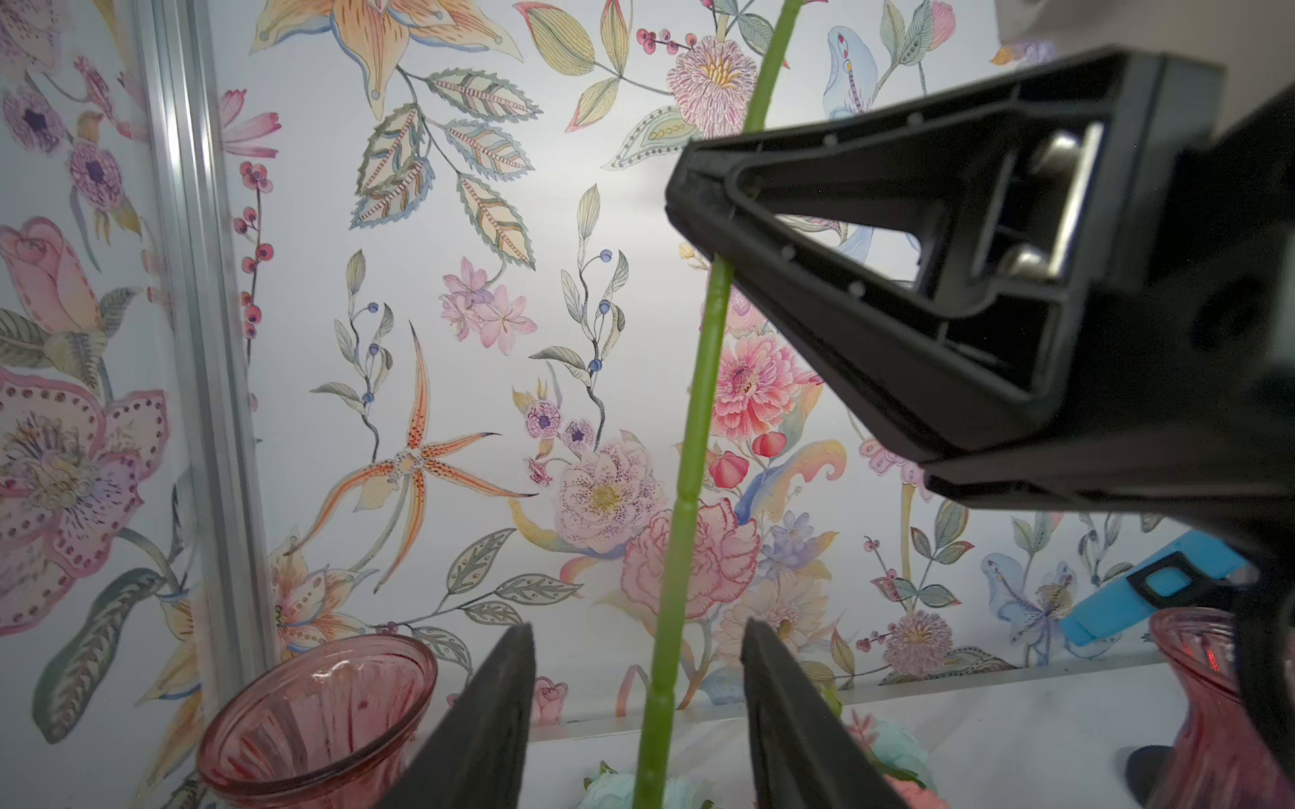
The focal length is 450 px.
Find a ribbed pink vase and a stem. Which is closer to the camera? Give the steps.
Ribbed pink vase: at (303, 745), depth ≈ 23.9 cm
Stem: at (128, 534), depth ≈ 34.6 cm
Comparison: 23.9 < 34.6
Answer: ribbed pink vase
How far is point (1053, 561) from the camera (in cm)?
57.2
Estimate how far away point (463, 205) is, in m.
0.439
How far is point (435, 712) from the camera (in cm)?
48.9
